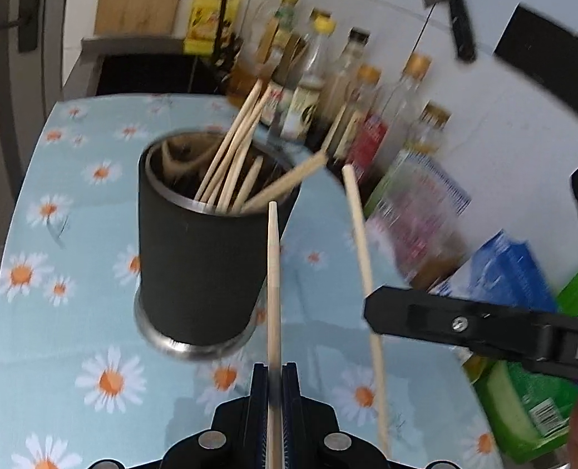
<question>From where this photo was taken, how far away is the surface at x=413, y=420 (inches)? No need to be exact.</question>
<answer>11 inches.</answer>
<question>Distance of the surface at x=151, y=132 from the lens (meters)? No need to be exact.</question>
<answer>0.54 meters.</answer>
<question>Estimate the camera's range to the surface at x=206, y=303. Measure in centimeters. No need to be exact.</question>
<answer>24 centimeters.</answer>
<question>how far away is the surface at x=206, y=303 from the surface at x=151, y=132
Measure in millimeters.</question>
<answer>415 millimeters.</answer>
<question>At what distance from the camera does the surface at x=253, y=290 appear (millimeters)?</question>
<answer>260 millimeters.</answer>
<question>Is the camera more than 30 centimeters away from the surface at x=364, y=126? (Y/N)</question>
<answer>Y.</answer>
